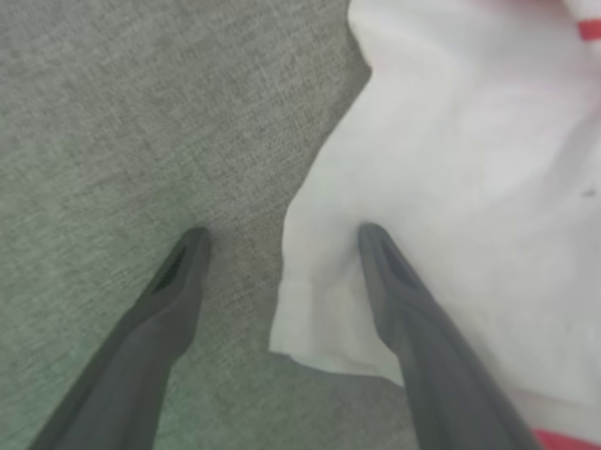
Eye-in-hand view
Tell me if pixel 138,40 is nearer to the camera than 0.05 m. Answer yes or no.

No

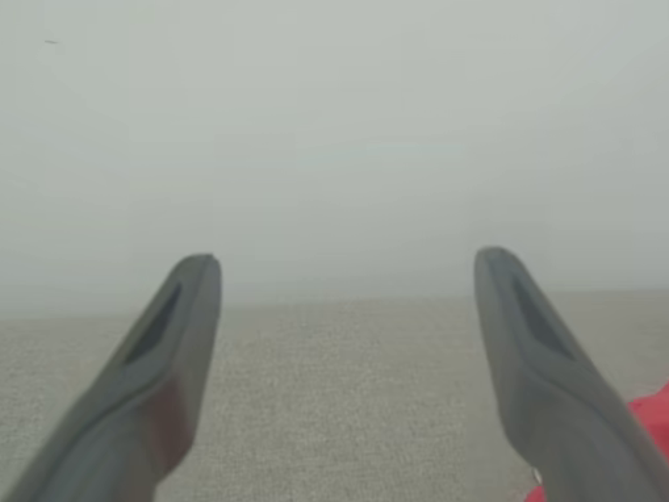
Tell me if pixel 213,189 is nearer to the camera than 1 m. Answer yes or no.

Yes

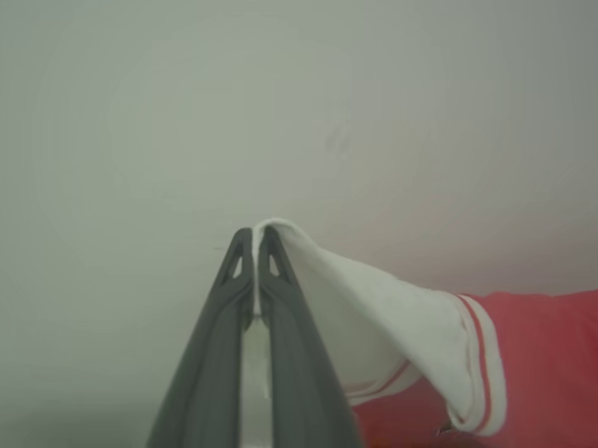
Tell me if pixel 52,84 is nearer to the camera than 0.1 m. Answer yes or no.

No

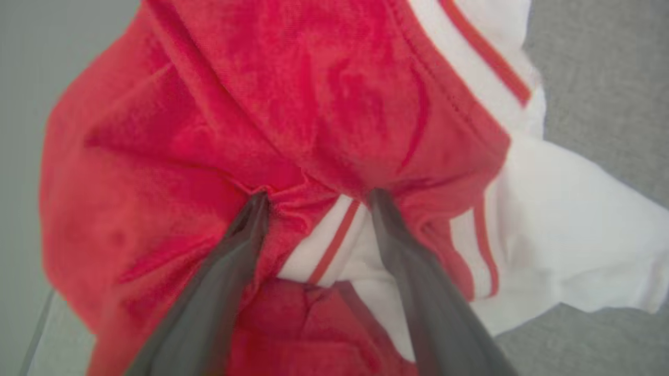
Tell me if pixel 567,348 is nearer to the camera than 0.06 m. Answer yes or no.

No

